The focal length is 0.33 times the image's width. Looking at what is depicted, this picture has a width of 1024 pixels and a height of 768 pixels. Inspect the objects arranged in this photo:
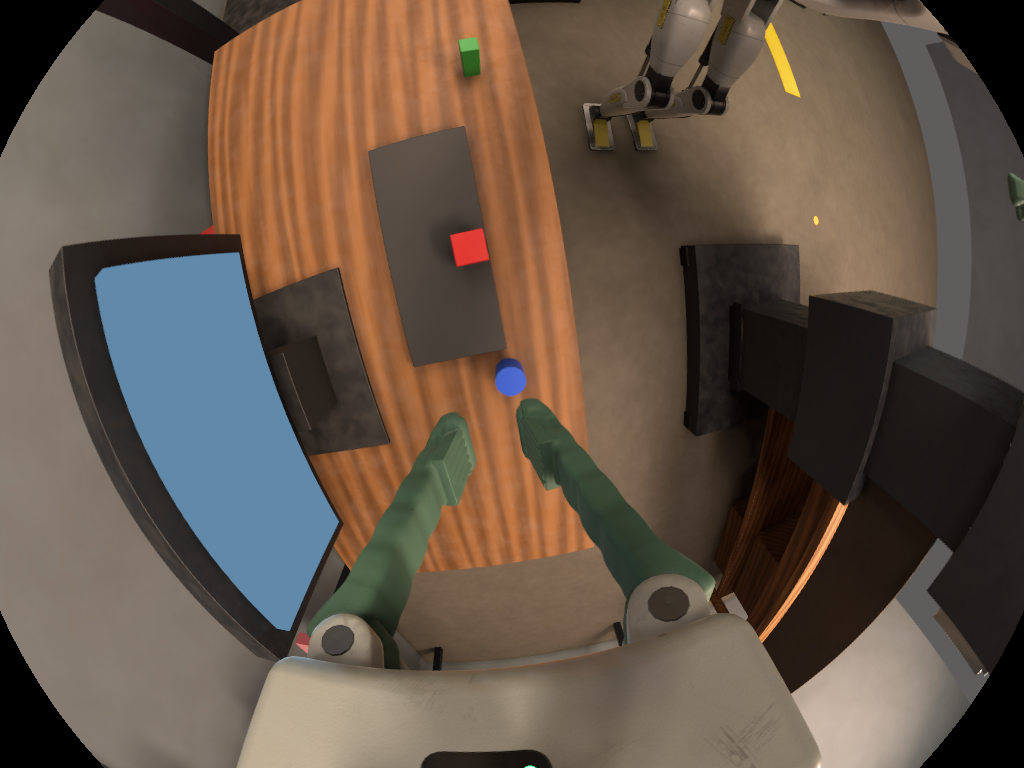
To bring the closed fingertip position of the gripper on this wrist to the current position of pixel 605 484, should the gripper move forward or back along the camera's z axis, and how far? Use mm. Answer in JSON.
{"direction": "back", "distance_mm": 71}

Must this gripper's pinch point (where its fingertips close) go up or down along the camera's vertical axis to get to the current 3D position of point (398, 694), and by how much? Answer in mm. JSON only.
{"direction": "down", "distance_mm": 26}

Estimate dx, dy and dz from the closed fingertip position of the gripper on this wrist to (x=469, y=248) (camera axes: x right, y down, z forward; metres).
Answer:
(-0.054, -0.228, 0.297)

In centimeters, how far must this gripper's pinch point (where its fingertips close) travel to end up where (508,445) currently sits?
51.0

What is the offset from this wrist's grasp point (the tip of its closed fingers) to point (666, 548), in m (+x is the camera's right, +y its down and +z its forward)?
(0.048, 0.016, -0.101)

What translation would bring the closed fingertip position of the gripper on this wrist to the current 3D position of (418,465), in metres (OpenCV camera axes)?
(-0.031, 0.008, -0.038)

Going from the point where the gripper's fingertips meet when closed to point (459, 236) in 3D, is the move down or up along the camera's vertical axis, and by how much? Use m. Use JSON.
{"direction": "up", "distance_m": 0.245}

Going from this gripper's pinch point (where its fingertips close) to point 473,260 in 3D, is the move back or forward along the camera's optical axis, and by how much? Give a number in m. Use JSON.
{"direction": "forward", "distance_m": 0.304}

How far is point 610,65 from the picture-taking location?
0.960 metres

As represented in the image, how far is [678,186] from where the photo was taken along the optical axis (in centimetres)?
117.5

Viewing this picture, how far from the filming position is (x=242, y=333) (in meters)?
0.360

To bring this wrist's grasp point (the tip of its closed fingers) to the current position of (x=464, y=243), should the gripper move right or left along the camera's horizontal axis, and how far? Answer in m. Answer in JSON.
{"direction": "left", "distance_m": 0.062}

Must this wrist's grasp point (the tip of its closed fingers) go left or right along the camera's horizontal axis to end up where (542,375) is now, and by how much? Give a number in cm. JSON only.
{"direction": "right", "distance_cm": 6.6}

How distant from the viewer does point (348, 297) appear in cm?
55.2

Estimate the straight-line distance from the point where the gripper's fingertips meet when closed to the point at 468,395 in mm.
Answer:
463

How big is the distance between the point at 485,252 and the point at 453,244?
50 mm

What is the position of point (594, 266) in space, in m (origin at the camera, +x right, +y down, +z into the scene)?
(0.337, -0.480, 1.294)

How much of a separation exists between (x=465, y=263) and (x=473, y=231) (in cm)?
5.0

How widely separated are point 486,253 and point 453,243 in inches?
2.05

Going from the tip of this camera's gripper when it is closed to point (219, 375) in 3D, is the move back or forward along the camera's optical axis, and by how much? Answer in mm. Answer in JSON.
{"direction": "forward", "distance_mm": 133}
